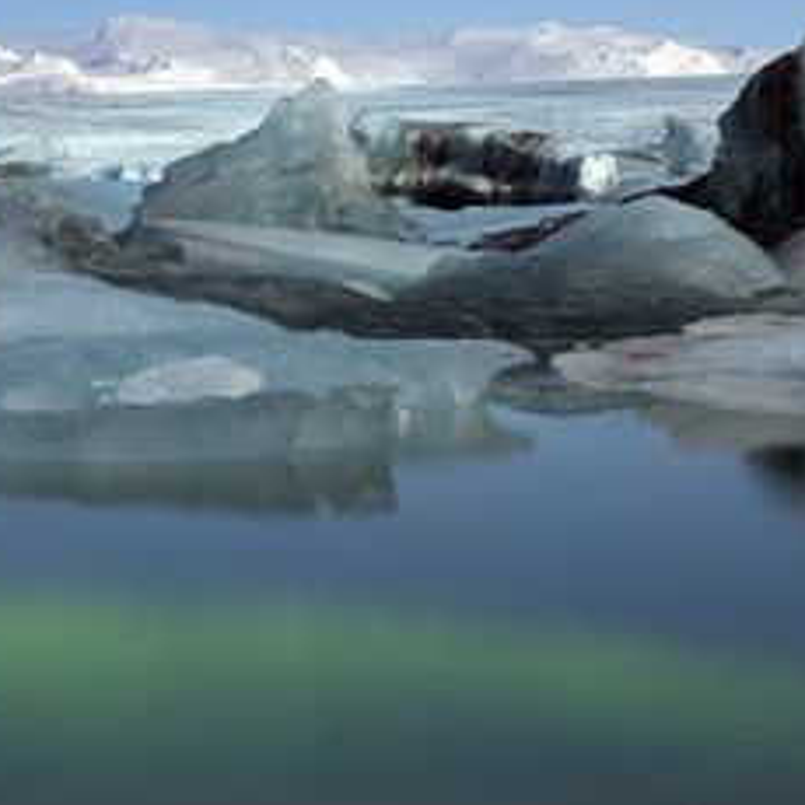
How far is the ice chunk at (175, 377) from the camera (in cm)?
470.3
